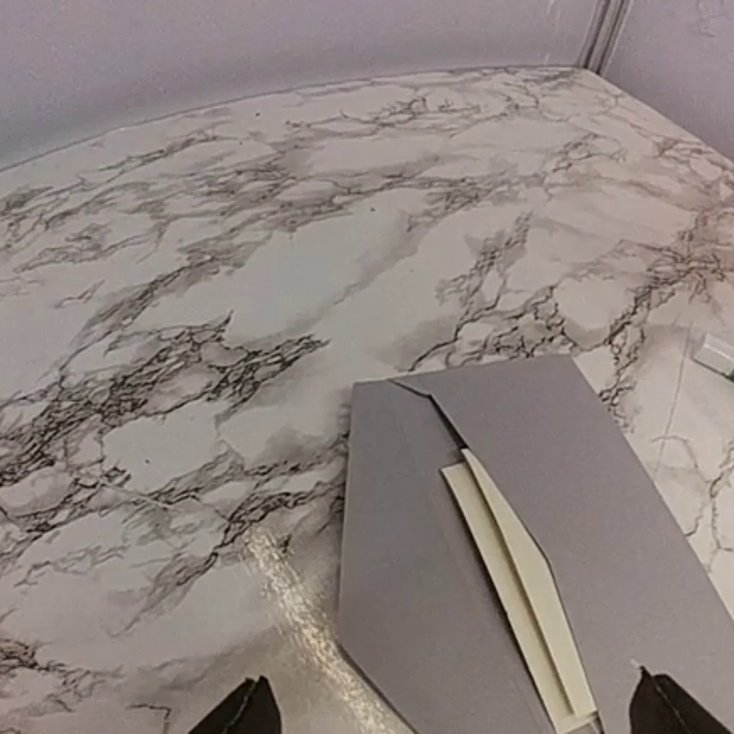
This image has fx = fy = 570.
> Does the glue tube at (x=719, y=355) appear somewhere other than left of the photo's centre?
yes
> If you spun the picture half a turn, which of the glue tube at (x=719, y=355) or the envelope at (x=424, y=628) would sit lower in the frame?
the glue tube
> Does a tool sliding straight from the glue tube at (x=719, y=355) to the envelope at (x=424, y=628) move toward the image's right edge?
no
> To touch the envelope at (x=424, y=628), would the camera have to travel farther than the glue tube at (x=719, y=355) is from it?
no
